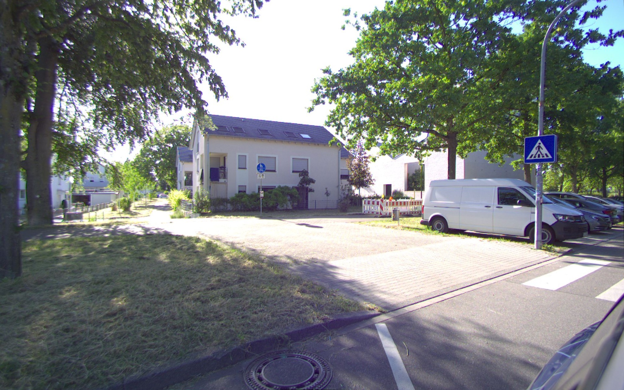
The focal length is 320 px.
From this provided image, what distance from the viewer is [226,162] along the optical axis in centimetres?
3117

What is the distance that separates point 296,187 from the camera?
34.3m

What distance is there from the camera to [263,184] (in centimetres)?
3221

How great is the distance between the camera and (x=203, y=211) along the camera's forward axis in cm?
2755

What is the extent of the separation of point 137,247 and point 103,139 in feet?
46.4

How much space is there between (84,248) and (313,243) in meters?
5.82

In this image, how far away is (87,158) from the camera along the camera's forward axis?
20.1 meters

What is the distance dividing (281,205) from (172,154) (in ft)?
146

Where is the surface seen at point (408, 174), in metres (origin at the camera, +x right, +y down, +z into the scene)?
(16.15, -2.54, 51.81)

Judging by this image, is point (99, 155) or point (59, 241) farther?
point (99, 155)

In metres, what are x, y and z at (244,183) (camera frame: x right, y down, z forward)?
(-6.11, -0.76, 31.38)

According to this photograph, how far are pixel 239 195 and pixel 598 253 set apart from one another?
24.5 m

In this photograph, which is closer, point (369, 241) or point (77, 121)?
point (369, 241)

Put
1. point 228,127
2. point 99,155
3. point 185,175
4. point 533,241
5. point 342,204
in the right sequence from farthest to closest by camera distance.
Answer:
point 185,175 → point 228,127 → point 342,204 → point 99,155 → point 533,241

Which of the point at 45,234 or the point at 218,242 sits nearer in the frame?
the point at 218,242

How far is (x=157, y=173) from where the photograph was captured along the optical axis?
253ft

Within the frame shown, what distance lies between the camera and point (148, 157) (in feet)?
242

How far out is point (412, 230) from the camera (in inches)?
495

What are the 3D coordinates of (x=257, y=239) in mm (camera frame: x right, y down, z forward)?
(-1619, 1465, 10306)

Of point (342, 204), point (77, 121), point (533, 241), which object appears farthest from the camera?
point (342, 204)

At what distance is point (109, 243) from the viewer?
27.4ft

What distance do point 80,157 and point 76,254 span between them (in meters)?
14.6

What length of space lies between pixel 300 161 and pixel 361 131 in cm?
1376
